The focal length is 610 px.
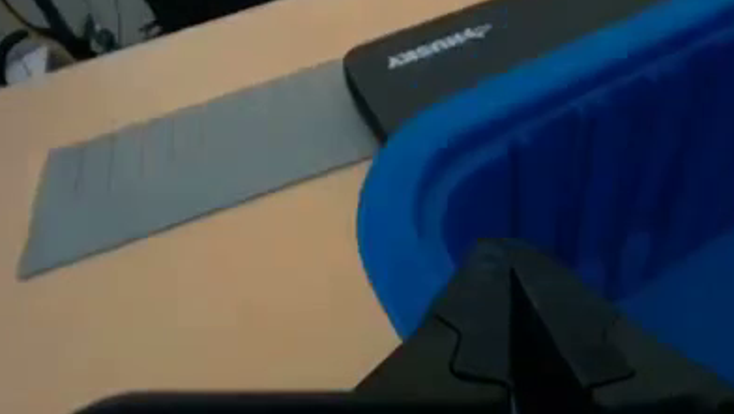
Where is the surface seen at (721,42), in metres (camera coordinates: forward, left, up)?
(0.215, -0.138, 0.064)

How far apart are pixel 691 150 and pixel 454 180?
13.5 centimetres

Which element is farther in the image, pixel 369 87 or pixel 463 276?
pixel 369 87

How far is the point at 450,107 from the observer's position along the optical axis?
202mm

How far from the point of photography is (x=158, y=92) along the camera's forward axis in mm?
693

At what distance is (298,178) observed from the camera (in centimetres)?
54.0

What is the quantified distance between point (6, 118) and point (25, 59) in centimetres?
145.7

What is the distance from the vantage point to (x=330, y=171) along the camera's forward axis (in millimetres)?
539

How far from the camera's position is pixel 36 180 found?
62.9cm

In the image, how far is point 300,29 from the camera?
72.1 cm

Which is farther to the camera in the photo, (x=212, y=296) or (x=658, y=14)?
(x=212, y=296)

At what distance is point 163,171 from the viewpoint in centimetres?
59.3

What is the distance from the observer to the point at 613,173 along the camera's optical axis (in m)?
0.24

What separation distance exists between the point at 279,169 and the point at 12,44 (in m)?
1.81

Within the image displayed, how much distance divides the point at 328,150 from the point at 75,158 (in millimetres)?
267

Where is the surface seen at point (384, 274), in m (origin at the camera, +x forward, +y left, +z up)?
(0.167, -0.005, -0.018)

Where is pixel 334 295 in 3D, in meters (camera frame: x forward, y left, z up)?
(0.449, 0.022, -0.063)

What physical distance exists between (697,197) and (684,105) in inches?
3.07

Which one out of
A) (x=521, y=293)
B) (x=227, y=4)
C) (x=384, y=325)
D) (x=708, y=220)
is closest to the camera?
(x=521, y=293)

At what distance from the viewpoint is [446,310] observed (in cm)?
7.5

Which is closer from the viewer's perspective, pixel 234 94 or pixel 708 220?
pixel 708 220

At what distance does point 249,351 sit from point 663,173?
0.30 metres

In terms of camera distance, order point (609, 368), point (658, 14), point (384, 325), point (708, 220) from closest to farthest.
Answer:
point (609, 368) → point (658, 14) → point (708, 220) → point (384, 325)
